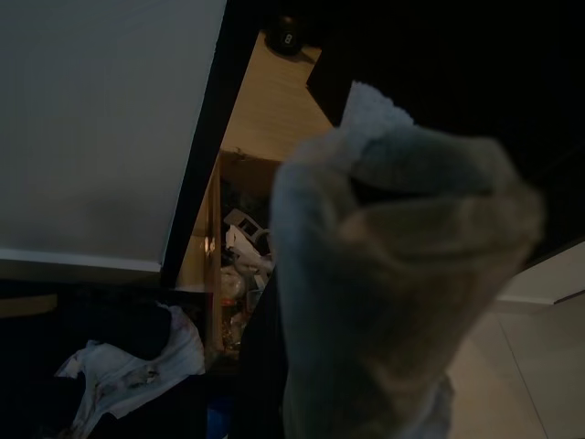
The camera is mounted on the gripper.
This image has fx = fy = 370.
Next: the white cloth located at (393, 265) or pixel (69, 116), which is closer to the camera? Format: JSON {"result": "white cloth located at (393, 265)"}
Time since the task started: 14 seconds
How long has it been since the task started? It has been 14 seconds since the task started.
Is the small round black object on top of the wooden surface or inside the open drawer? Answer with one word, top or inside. Top
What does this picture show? A dim view looking down at a blurry, pale, fabric-like object up close, with a cluttered open drawer, a wooden surface and a pale tiled floor behind it.
